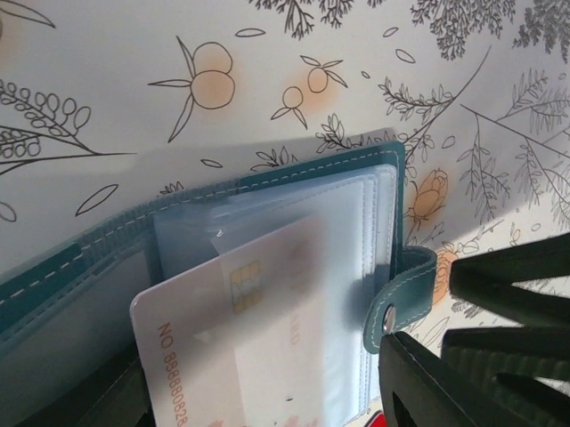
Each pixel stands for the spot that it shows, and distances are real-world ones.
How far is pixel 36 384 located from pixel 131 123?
0.208ft

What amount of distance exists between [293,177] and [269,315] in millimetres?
37

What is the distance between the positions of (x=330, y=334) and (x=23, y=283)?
0.267 ft

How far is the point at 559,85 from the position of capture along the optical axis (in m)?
0.167

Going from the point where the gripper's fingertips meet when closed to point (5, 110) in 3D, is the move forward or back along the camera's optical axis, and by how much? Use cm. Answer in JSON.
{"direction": "back", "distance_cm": 2.4}

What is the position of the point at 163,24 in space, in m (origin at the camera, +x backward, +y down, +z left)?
(-0.081, -0.040, 0.026)

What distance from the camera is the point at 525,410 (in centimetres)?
11.1

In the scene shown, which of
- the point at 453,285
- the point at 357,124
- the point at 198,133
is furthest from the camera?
the point at 453,285

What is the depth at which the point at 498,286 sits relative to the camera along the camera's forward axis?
13.8cm

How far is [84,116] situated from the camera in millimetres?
78

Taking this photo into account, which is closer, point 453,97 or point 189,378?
point 189,378

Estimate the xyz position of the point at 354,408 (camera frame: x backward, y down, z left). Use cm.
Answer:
(-13.9, 7.0, -2.5)

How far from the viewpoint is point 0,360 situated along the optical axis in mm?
78

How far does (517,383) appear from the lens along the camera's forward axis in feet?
0.368

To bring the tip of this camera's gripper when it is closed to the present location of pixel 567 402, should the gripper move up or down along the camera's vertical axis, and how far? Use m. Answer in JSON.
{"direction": "down", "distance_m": 0.019}

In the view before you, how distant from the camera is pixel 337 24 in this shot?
103 mm

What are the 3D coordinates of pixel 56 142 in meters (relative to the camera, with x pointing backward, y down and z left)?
(-0.077, -0.015, 0.047)

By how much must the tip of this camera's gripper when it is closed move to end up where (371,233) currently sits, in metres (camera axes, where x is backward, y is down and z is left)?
(-0.021, -0.028, -0.027)

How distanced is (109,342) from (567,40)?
0.200 m

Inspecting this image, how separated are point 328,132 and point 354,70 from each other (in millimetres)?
19

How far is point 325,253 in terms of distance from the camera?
0.105 meters

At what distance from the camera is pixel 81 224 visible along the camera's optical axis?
0.277 ft

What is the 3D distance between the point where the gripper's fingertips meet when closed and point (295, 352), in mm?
15

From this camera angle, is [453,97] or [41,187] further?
[453,97]

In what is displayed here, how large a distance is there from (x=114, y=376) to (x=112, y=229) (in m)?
0.033

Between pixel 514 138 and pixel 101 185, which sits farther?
pixel 514 138

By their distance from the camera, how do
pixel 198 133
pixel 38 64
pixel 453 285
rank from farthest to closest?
1. pixel 453 285
2. pixel 198 133
3. pixel 38 64
